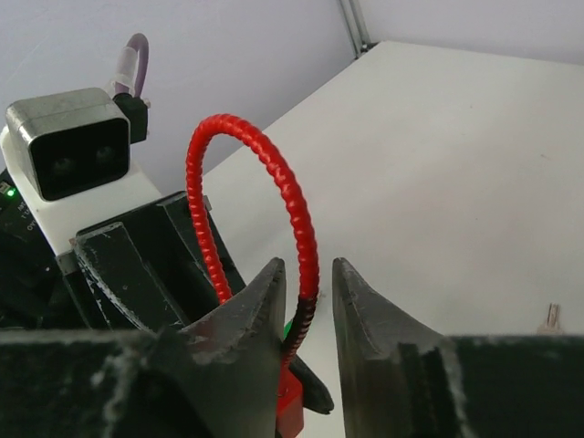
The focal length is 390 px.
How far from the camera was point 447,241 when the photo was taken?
41.0 centimetres

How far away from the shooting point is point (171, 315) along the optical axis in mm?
171

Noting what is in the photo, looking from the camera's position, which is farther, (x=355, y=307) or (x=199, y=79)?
(x=199, y=79)

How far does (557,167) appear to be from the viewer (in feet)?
1.362

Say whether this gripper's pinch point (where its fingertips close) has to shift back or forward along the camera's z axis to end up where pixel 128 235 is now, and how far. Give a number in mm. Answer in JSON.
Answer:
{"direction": "forward", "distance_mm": 28}

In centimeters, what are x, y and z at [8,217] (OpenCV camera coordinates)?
(-15.9, -0.1, 22.6)

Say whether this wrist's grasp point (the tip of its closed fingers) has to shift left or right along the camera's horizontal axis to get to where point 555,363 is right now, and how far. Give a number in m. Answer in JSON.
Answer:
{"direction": "right", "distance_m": 0.016}

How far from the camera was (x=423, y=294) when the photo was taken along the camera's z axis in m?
0.380

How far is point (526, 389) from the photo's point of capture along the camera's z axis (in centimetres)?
3.0

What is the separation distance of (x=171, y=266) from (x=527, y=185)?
0.390 m

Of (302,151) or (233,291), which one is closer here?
(233,291)

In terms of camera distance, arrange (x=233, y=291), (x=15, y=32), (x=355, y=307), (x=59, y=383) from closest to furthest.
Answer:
(x=59, y=383) < (x=355, y=307) < (x=233, y=291) < (x=15, y=32)

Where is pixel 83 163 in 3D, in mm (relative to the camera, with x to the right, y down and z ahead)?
(-94, -25, 180)

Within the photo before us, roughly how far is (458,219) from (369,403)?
0.395m

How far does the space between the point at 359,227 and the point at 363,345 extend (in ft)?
1.334

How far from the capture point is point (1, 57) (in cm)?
56.2

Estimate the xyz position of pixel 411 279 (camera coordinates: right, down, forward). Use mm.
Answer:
(123, 62, 397)

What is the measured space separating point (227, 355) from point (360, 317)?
0.113 ft

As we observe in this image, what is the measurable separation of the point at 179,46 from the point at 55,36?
0.599 feet

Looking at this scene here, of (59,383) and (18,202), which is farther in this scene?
(18,202)

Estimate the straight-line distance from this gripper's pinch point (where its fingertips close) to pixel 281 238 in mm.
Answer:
371

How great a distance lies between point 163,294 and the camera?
0.174 m

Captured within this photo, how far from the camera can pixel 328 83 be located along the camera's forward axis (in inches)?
30.16

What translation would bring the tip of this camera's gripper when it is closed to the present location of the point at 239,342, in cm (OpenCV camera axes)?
(-1.6, 0.5, -7.4)

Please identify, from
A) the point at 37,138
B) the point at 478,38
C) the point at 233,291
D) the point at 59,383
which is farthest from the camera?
the point at 478,38

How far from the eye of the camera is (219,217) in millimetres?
611

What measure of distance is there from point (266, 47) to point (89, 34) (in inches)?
12.10
